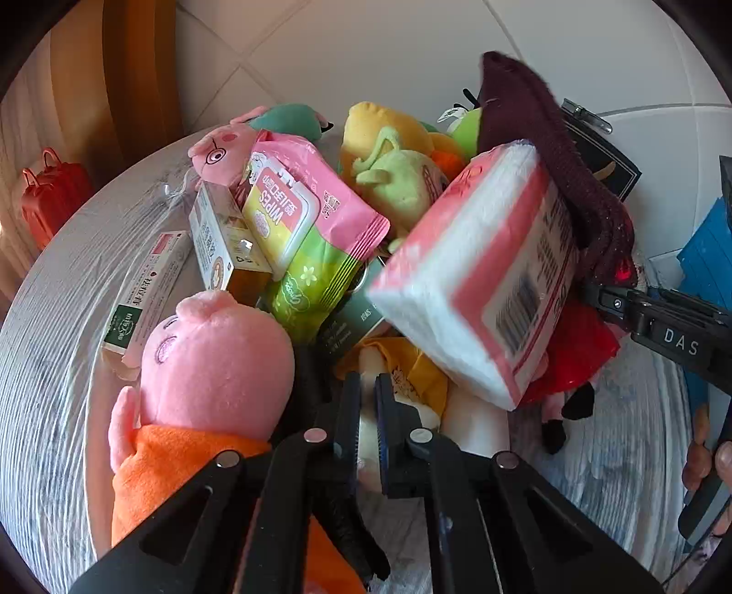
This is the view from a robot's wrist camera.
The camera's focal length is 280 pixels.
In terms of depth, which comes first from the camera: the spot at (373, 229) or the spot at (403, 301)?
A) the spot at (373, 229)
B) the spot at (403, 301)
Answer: B)
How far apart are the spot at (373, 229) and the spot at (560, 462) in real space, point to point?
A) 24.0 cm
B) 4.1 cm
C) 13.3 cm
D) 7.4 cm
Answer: A)
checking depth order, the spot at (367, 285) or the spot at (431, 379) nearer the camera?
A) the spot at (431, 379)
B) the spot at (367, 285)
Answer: A)
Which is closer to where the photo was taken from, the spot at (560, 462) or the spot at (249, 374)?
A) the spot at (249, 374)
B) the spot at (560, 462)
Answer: A)
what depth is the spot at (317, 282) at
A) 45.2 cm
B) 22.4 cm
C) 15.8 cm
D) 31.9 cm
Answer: C)
